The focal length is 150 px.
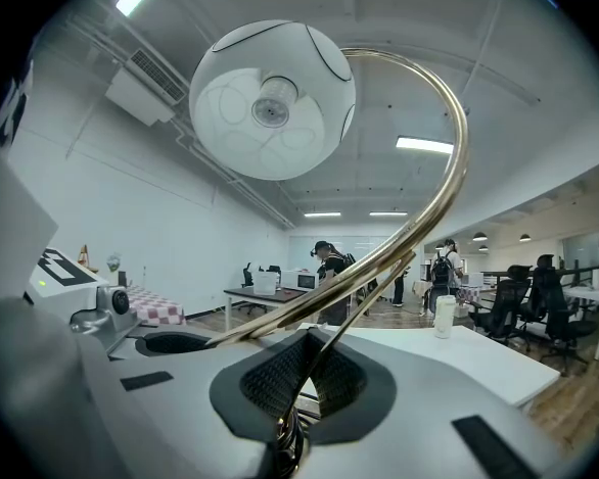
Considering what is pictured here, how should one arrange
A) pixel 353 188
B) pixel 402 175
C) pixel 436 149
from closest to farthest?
pixel 436 149 → pixel 402 175 → pixel 353 188

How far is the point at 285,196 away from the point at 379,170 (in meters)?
3.01

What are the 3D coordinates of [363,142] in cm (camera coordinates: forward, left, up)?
(279.2, -128.8, 204.5)

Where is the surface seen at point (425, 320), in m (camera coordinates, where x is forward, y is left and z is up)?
(2.450, -2.715, -1.718)

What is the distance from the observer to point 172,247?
2.19m

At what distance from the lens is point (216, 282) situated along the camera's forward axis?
3027 mm

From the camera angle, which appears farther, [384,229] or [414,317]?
[384,229]

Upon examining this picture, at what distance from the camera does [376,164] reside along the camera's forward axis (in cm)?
341.1

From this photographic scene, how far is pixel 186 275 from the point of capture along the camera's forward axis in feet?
7.89

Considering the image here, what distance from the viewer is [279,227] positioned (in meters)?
5.75

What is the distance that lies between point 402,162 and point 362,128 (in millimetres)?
1495

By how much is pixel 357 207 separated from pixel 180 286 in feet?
18.51

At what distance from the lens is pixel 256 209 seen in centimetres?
441.1

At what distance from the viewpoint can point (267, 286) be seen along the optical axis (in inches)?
63.67

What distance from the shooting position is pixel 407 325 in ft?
7.75

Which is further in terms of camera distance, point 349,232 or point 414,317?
point 349,232

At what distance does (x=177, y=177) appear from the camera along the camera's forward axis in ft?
7.23

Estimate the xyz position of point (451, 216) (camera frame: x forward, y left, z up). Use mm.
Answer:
(3126, -4138, 734)

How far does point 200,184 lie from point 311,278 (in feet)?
8.82

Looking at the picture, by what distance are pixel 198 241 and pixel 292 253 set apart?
3.59 meters

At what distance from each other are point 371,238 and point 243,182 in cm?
440.7

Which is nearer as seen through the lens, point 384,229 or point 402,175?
point 402,175

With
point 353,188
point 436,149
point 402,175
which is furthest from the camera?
point 353,188
